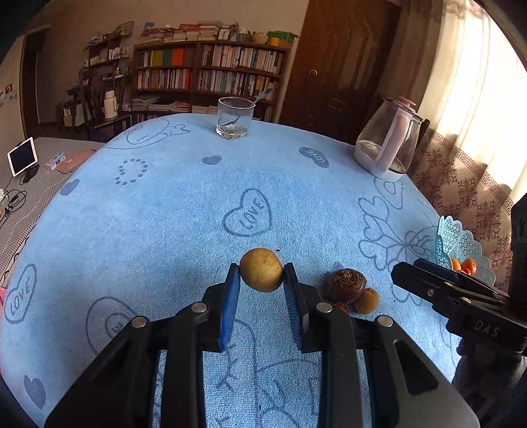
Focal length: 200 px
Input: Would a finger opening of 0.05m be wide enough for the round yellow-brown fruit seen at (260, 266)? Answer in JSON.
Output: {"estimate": true}
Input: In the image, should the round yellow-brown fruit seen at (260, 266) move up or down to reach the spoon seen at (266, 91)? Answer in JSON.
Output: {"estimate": "up"}
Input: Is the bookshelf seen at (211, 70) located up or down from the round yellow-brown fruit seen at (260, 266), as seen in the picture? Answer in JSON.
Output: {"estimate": "up"}
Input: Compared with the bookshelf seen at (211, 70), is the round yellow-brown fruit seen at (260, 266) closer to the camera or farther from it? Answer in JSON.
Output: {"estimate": "closer"}
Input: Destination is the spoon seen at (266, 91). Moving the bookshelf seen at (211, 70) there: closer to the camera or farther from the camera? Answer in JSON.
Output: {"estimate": "closer"}
